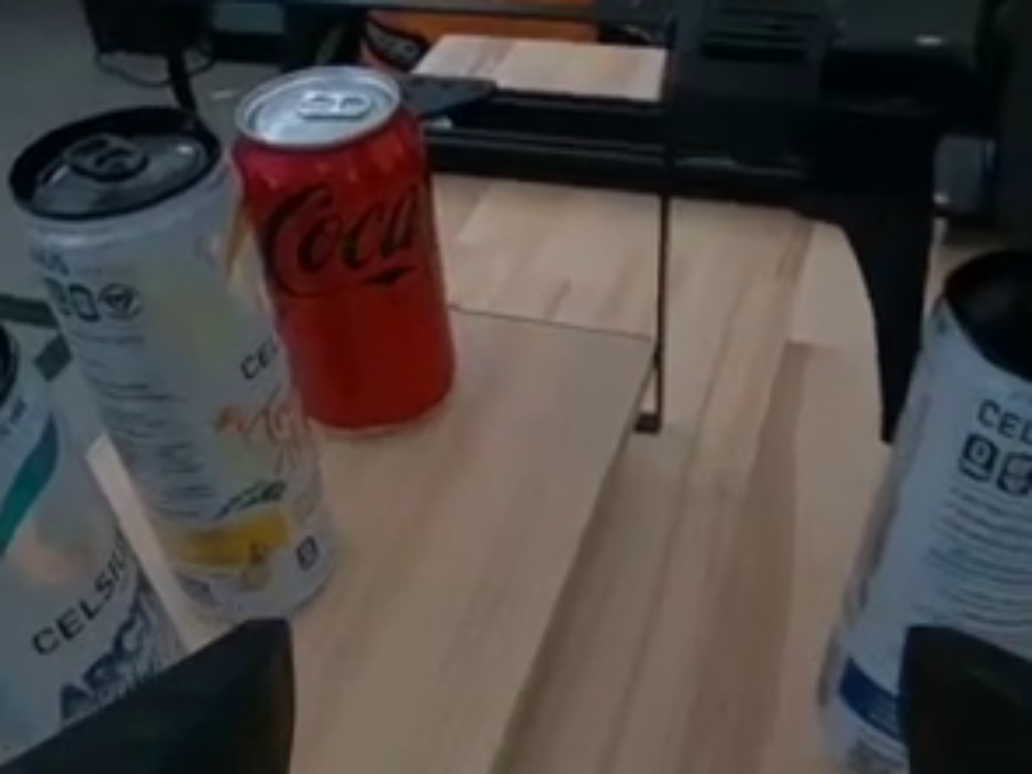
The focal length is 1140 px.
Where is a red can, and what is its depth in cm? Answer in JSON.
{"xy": [327, 152], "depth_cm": 35.6}
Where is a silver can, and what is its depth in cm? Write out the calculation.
Position in the image: (124, 180)
Opposite edges: (95, 396), (278, 338)
Span in pixels = √((278 - 95)² + (396 - 338)²) = 192 px
Actual span ≈ 5.1 cm
Depth = focal length × actual span / span in pixels = 1140 × 5.1 / 192 = 30.3 cm
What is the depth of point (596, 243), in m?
0.61
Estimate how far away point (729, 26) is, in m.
0.23
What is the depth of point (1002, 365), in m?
0.23
